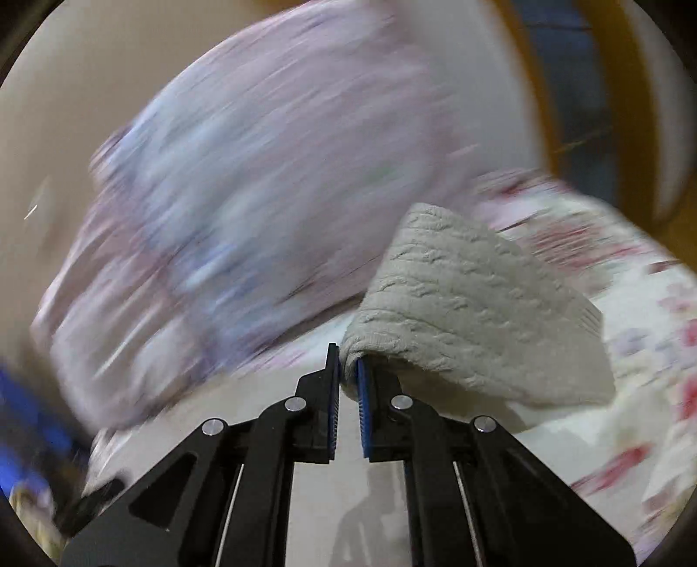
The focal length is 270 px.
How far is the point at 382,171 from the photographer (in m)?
0.23

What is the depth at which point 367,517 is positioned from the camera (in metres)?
0.14

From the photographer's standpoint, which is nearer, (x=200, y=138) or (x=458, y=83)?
(x=200, y=138)

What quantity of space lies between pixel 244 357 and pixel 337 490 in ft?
0.69

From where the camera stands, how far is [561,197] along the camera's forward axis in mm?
264

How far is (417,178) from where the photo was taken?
234 mm

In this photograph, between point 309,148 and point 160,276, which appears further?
point 160,276

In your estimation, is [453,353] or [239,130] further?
[239,130]

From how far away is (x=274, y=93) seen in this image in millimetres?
198

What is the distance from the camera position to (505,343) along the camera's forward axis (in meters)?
0.10

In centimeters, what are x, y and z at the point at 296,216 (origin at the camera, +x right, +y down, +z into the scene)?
(-4.8, -6.4, 24.3)

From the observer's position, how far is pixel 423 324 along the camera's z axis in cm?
11.1

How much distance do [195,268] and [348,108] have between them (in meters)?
0.25

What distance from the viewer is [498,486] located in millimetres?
41

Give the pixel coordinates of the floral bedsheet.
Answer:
(631,392)

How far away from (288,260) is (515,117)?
1.318ft

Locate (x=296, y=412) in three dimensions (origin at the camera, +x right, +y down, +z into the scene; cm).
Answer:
(-1.5, 3.7, 7.1)

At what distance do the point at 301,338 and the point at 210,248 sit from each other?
0.493 feet
